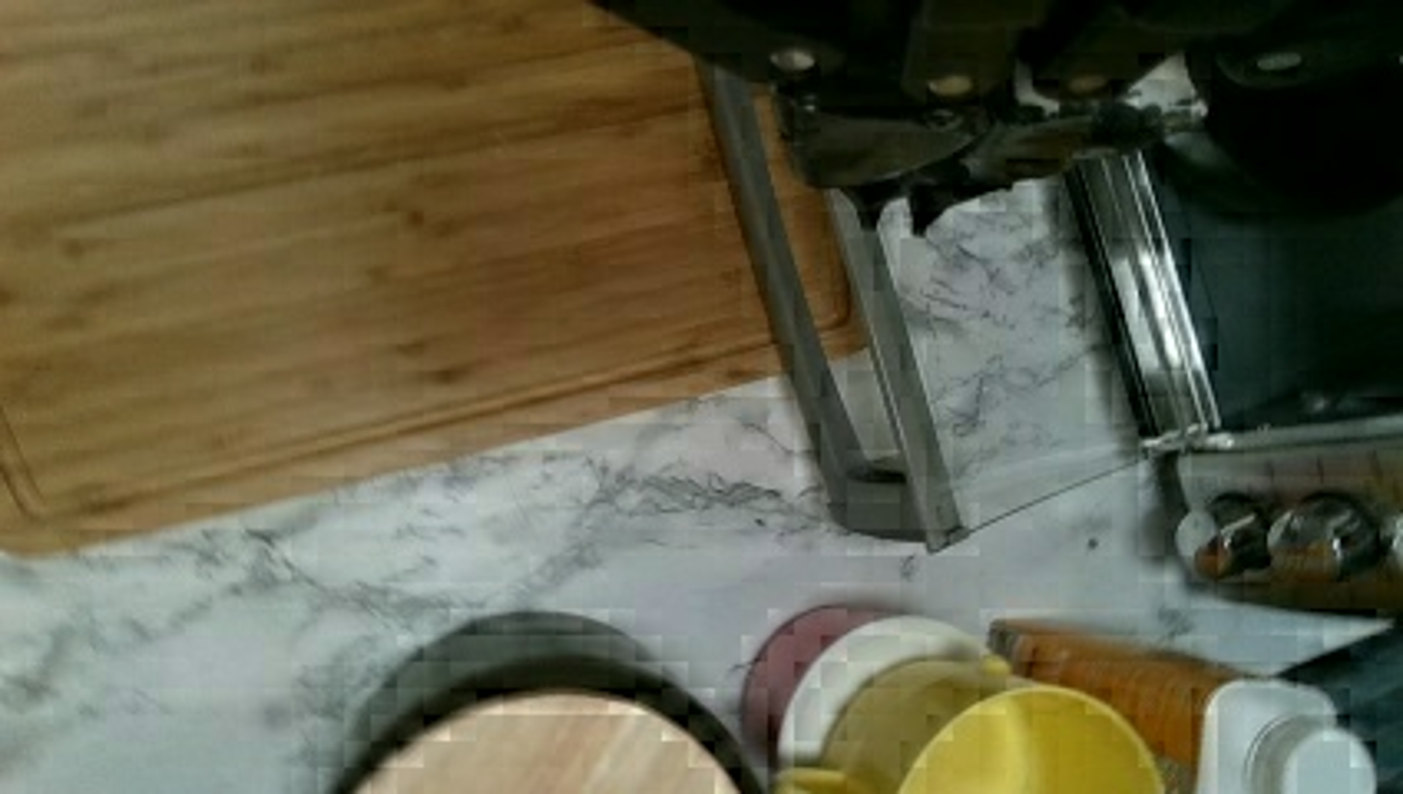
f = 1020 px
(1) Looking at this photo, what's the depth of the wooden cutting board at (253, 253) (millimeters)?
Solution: 442 mm
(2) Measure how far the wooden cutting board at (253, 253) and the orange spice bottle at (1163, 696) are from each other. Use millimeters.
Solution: 422 mm
